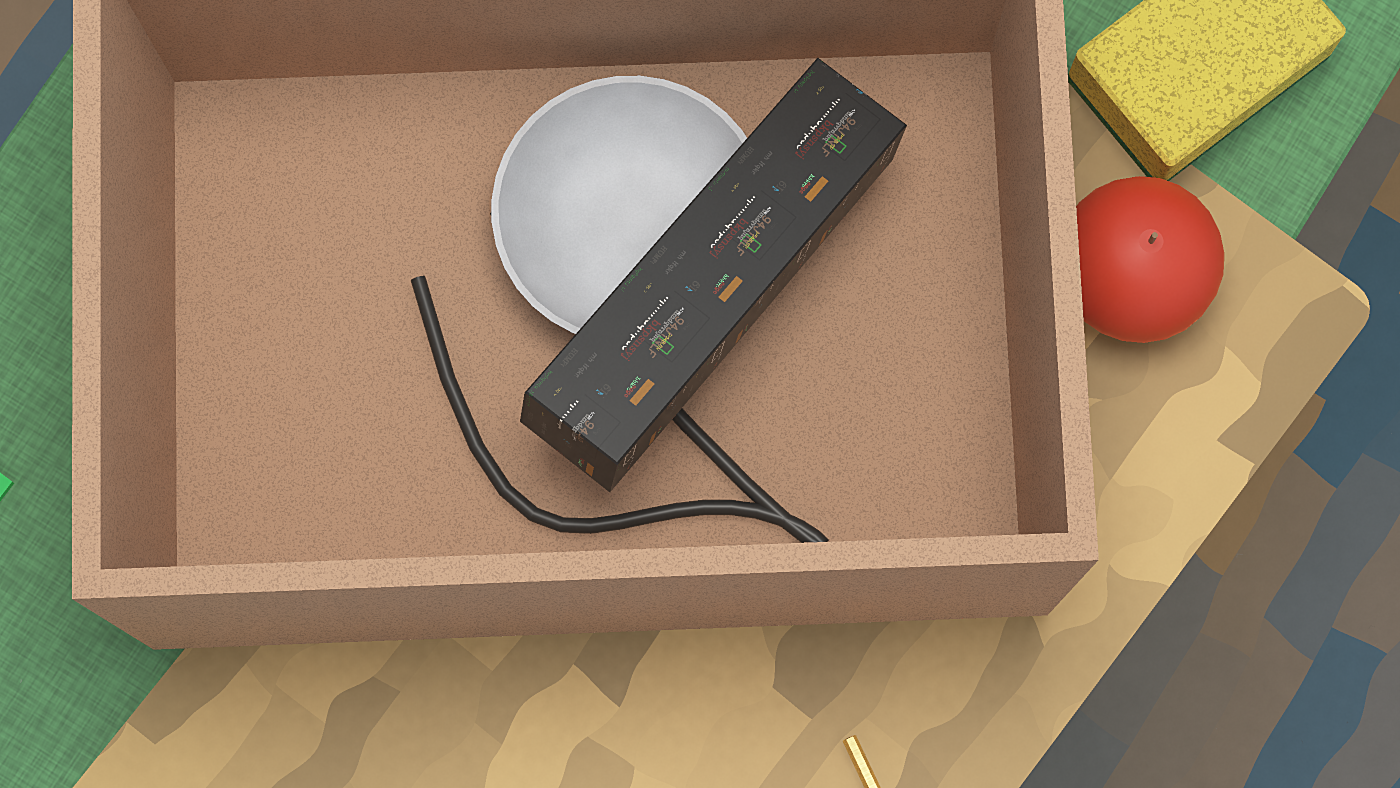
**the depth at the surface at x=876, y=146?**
Approx. 1.26 m.

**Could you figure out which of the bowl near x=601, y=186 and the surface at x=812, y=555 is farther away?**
The bowl near x=601, y=186.

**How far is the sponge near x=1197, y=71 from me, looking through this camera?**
Approx. 1.30 m.

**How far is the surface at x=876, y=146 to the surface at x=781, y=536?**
Approx. 0.17 m.

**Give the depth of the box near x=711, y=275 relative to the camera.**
Approx. 1.23 m.

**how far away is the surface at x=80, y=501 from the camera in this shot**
Approx. 1.13 m.

